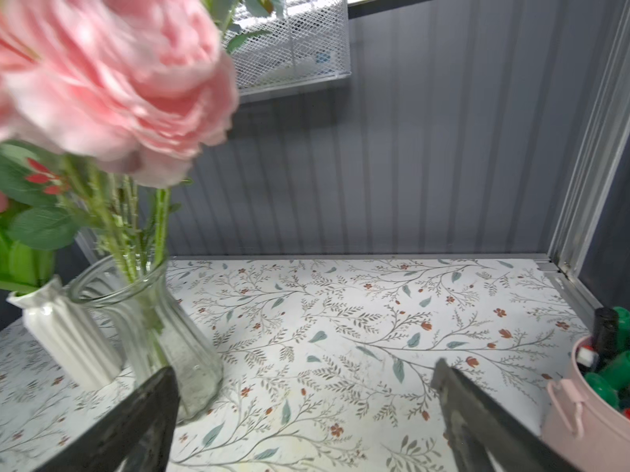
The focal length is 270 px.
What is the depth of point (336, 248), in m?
0.627
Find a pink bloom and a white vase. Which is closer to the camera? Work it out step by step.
Pink bloom: pixel (127, 94), depth ≈ 8.9 cm
White vase: pixel (59, 323), depth ≈ 36.3 cm
Depths: 8.9 < 36.3
Answer: pink bloom
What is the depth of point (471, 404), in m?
0.077
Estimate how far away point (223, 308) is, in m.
0.533
